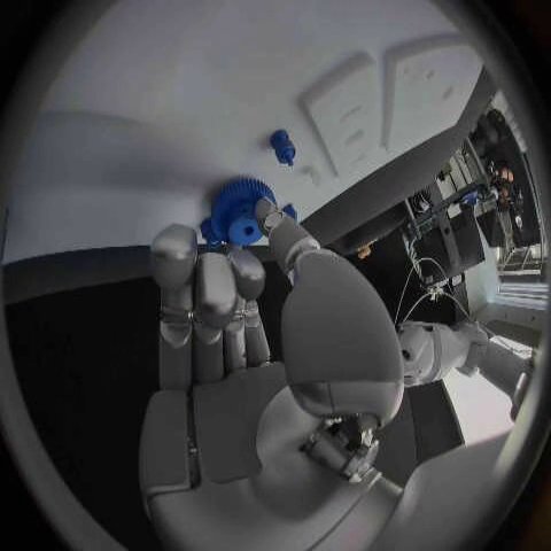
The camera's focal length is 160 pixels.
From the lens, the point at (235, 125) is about 0.073 m away.
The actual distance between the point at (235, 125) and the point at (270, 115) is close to 0.021 m.
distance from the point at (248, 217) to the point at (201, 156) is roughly 0.050 m
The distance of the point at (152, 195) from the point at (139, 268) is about 0.120 m.
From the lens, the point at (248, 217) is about 0.116 m away.
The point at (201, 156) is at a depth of 0.082 m.
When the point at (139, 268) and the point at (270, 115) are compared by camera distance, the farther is the point at (139, 268).
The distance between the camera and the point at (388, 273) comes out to 2.229 m.
